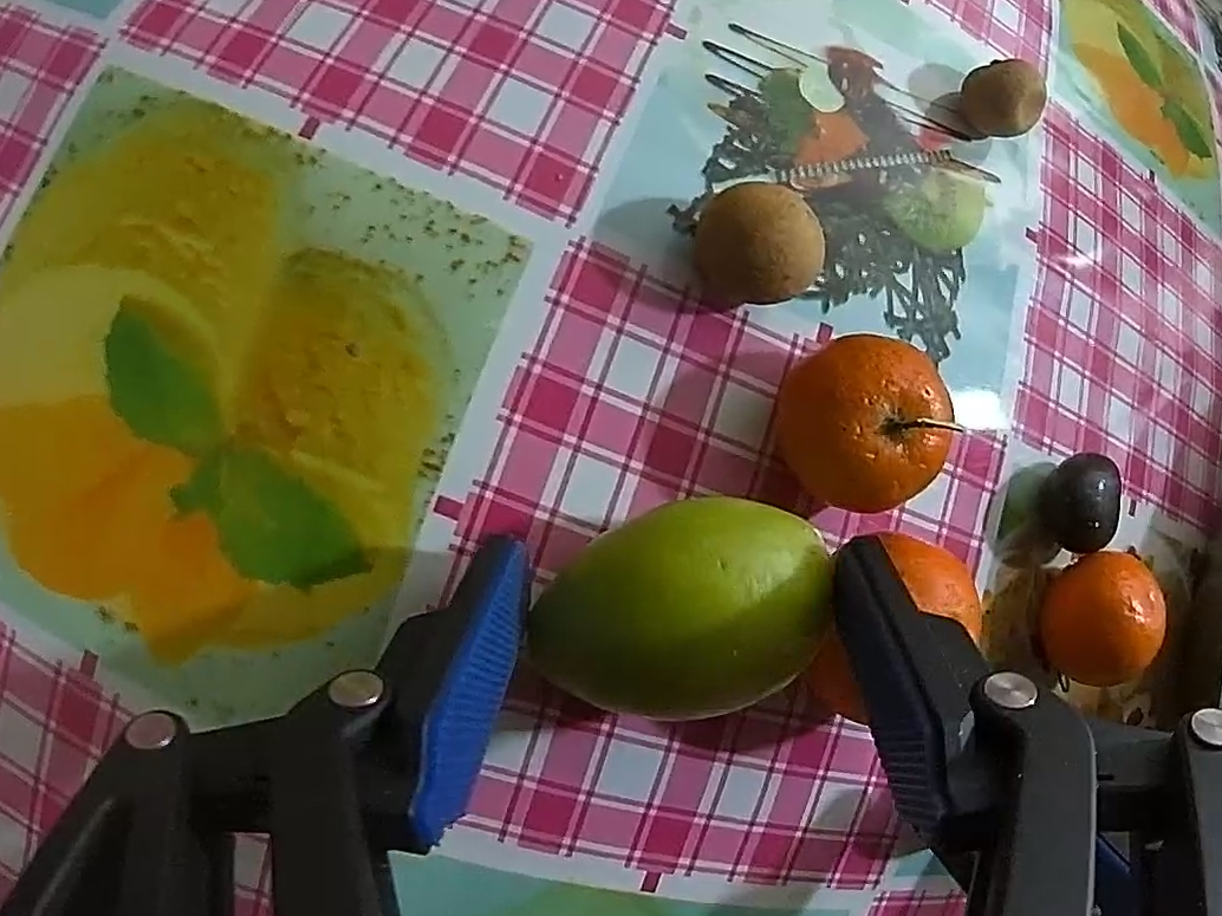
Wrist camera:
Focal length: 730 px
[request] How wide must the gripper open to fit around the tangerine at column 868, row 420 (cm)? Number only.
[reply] 3.5
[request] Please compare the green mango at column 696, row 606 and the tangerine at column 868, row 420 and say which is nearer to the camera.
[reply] green mango
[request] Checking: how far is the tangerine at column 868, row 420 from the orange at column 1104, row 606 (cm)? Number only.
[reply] 8.6
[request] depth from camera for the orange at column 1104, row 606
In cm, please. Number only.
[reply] 14.8
